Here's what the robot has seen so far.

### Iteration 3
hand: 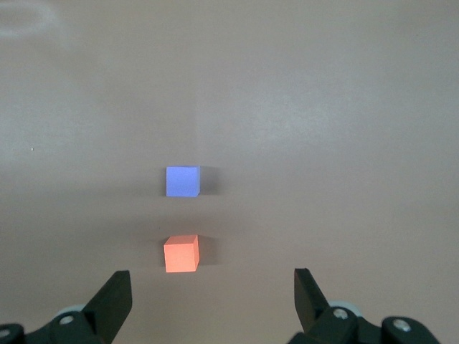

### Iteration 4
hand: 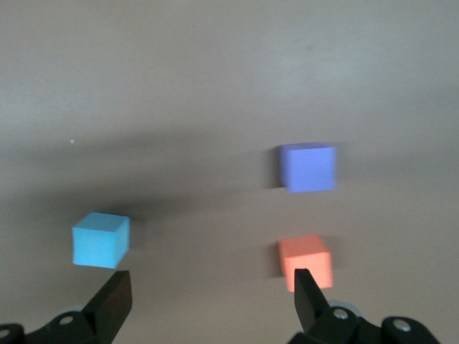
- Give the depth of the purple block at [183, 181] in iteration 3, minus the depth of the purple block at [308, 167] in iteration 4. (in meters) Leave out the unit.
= 0.179

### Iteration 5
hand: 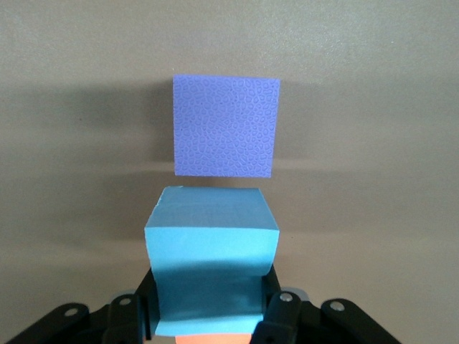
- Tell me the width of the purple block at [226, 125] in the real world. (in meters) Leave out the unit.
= 0.058
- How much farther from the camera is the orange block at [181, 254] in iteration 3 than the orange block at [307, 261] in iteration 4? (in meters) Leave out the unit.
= 0.159
